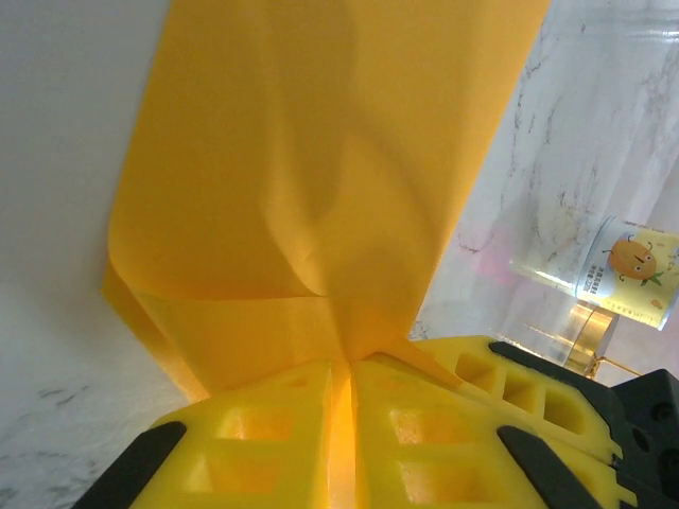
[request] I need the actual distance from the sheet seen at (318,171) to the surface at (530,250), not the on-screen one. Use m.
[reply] 0.161 meters
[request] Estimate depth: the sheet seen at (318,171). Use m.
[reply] 0.082 meters
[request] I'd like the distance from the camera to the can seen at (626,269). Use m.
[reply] 0.309 meters
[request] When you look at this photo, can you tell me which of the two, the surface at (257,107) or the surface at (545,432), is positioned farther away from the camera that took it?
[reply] The surface at (545,432)
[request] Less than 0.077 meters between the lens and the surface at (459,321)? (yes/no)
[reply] No
